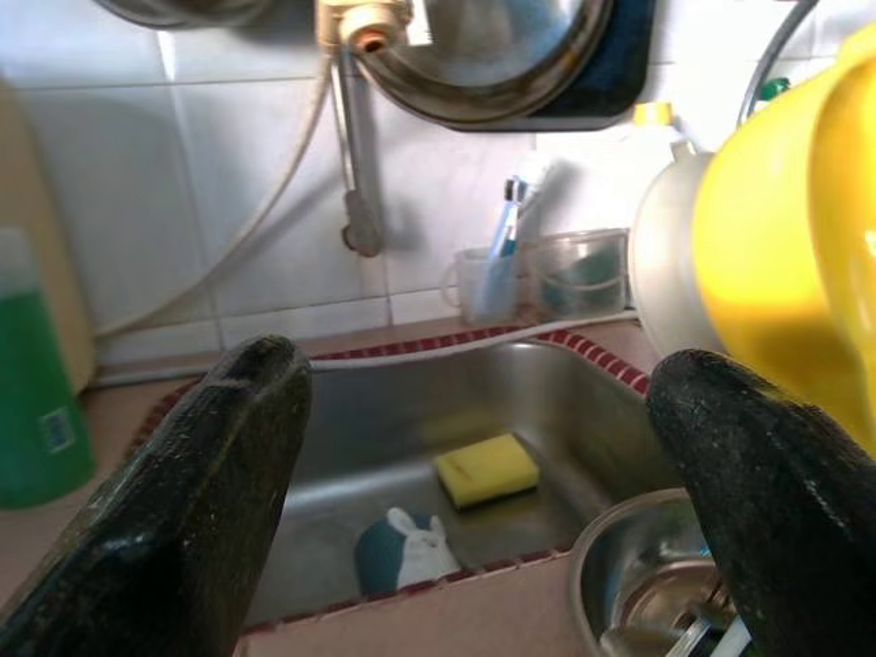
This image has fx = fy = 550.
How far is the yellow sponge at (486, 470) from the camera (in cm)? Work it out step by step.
Actual size ≈ 9.6 cm
Endpoints: (443, 484), (528, 457)
Apparent size = sqrt((528 - 443)^2 + (484 - 457)^2) = 89 px
Distance = focal length * actual size / apparent size = 550 * 9.6 / 89 = 59.3 cm
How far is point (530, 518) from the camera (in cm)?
55.4
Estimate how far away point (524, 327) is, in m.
0.613
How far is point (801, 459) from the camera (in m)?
0.065
